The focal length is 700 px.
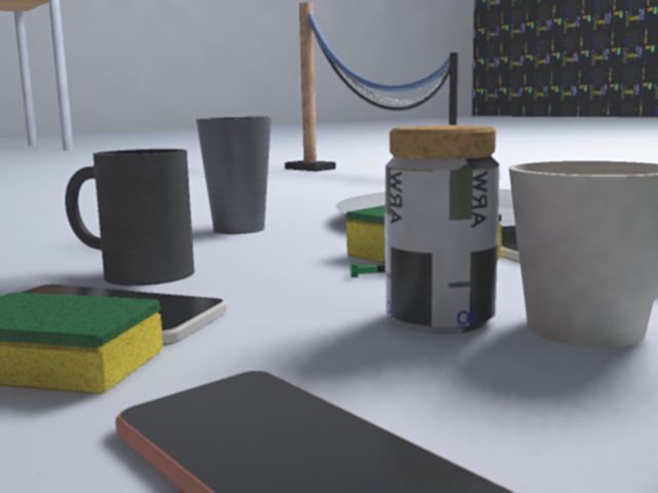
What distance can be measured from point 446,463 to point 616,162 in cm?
23.8

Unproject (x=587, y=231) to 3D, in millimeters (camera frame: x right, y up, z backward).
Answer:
(123, 7, -332)

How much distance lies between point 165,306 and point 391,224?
14.1cm

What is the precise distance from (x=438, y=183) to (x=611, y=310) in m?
0.105

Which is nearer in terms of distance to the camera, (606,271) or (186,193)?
(606,271)

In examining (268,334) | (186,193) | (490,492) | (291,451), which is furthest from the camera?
(186,193)

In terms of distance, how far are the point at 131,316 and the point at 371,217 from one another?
25.6cm

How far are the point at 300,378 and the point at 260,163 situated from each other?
1.239 feet

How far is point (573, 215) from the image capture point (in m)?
0.333

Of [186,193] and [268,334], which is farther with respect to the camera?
[186,193]

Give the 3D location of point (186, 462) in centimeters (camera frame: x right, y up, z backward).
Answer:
(-4.7, -7.1, -23.0)

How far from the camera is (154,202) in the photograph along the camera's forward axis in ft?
1.580

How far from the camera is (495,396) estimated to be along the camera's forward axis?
11.63 inches

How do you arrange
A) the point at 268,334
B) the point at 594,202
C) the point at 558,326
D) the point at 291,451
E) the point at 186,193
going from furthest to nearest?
the point at 186,193 > the point at 268,334 > the point at 558,326 > the point at 594,202 > the point at 291,451

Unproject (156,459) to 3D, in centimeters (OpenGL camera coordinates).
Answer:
(-5.9, -7.3, -23.8)

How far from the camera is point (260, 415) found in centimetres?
26.4

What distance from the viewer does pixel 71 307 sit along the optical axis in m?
0.341

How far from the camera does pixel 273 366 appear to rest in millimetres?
335

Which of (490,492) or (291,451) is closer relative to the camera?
(490,492)

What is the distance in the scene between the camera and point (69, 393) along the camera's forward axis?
12.13 inches

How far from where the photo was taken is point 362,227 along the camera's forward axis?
55.0 cm

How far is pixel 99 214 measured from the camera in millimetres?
495

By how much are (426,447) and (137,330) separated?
5.93 inches
